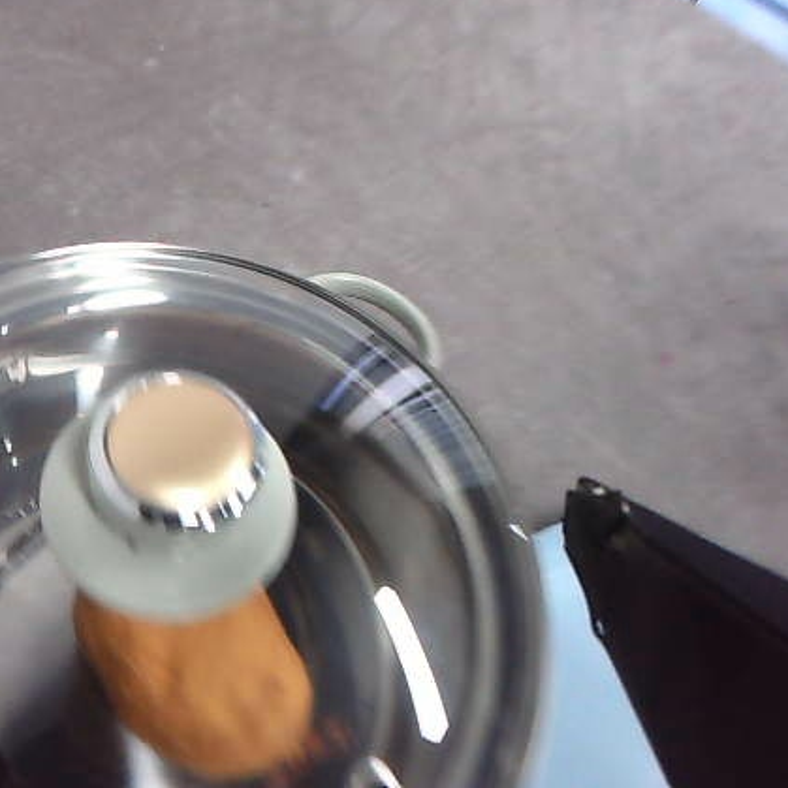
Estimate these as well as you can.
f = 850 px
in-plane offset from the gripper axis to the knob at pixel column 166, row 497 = 1.2 in left; 1.7 in down
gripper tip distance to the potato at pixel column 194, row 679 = 6.7 in
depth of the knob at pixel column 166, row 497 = 8.6 in
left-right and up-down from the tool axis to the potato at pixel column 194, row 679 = 1.1 in left; 5.1 in down
